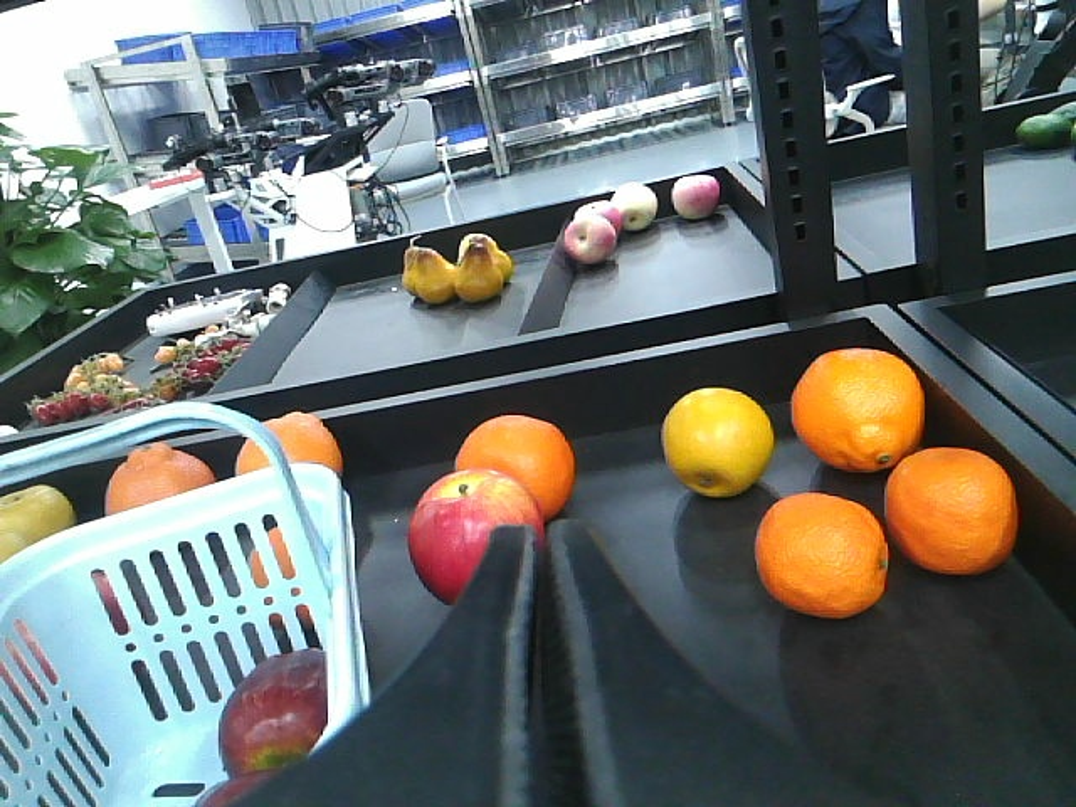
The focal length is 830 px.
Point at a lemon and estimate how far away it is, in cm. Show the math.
Location: (715, 429)
Edges: (677, 401), (756, 479)
Size in pixels = sqrt((756 - 677)^2 + (479 - 401)^2) = 111 px
True size ≈ 8.6 cm
Depth = focal length * true size / size in pixels = 830 * 8.6 / 111 = 64.3 cm
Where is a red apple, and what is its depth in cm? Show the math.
Location: (464, 505)
Edges: (413, 563), (522, 487)
Size in pixels = sqrt((522 - 413)^2 + (563 - 487)^2) = 133 px
True size ≈ 9.6 cm
Depth = focal length * true size / size in pixels = 830 * 9.6 / 133 = 59.9 cm
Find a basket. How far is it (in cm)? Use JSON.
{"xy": [137, 614], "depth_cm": 52.7}
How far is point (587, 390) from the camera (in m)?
0.79
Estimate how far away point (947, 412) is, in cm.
59.8
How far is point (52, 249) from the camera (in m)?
2.10
